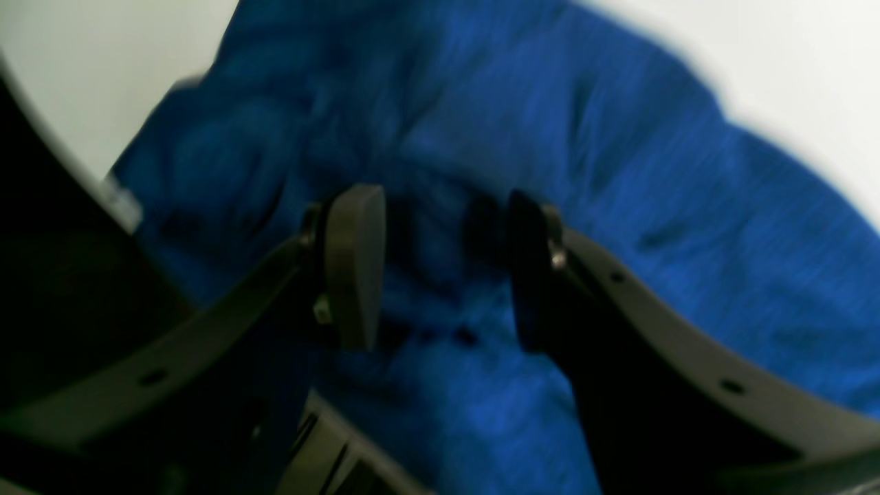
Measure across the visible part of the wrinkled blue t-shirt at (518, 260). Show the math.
Actual span ≈ 22.1 cm
Endpoints: (377, 441), (676, 60)
Span in the image = √((676 − 377)² + (441 − 60)²) = 484 px
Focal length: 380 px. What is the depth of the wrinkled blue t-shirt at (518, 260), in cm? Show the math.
Depth = focal length × actual span / span in the image = 380 × 22.1 / 484 = 17.4 cm
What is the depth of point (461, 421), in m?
0.179
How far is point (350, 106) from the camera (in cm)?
15.7
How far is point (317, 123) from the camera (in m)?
0.153
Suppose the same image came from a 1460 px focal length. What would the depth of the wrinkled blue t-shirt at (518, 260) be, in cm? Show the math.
Depth = focal length × actual span / span in the image = 1460 × 22.1 / 484 = 66.7 cm
